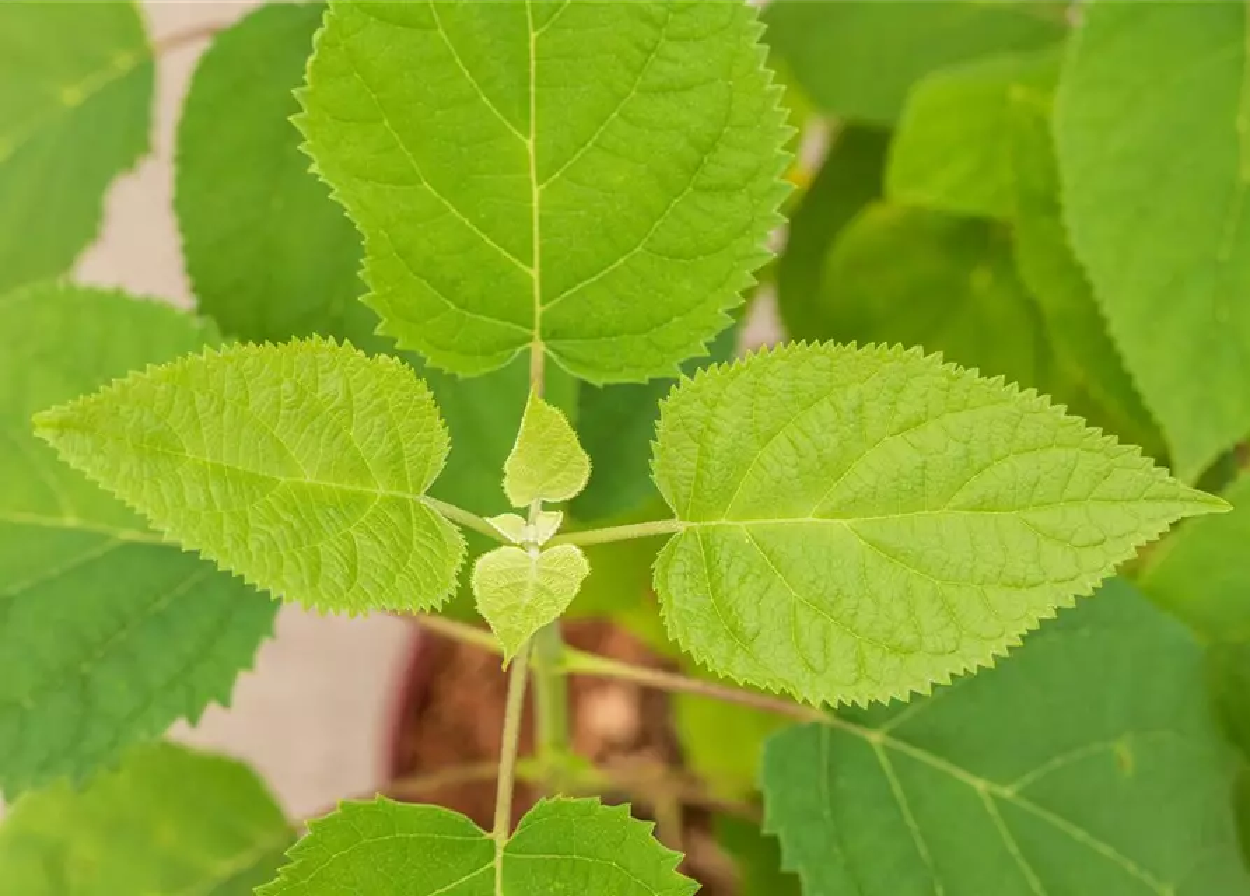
How long is the pair of small leaves at [745, 466] from one end to the other (millimeters)?

165 mm

Where along the depth axis is the pair of small leaves at [745, 466], counting from the camera (millimeters)?

264 mm

